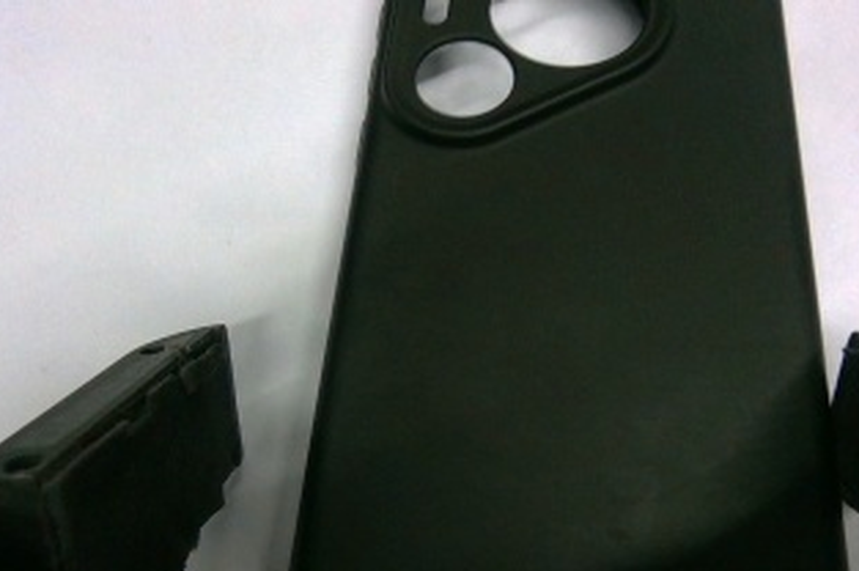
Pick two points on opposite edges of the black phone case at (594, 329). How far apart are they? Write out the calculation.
Physical size ≈ 7.0 cm
Endpoints: (333, 329), (819, 329)
Size in pixels = 819 - 333 = 486 px
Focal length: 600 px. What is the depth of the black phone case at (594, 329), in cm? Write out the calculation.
Depth = focal length × physical size / size in pixels = 600 × 7.0 / 486 = 8.6 cm
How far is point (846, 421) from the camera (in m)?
0.080
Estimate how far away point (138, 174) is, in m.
0.116
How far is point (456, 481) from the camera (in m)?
0.081
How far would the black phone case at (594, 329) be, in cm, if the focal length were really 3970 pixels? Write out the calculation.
Depth = focal length × physical size / size in pixels = 3970 × 7.0 / 486 = 57.2 cm
